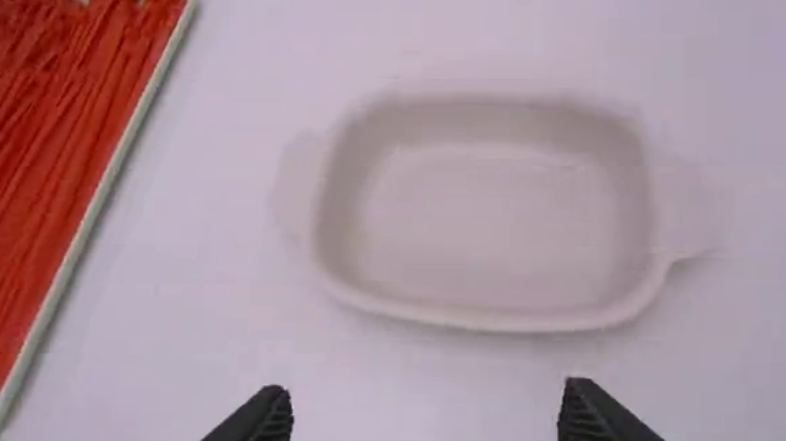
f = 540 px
The overall length of the white rectangular baking dish at (482,315) works out to 8.8 in.
